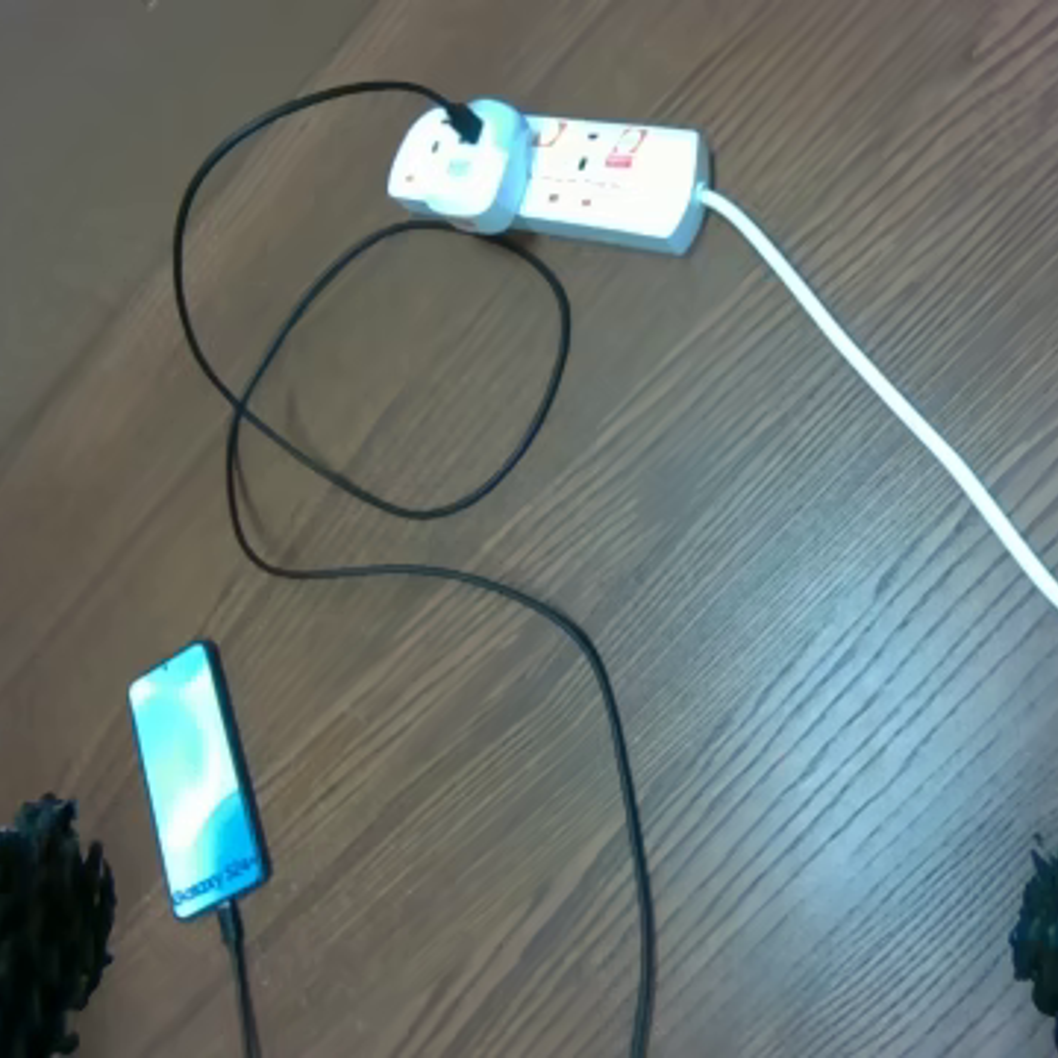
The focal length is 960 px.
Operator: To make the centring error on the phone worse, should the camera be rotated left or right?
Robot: right
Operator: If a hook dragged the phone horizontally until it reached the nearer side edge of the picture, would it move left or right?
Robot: left
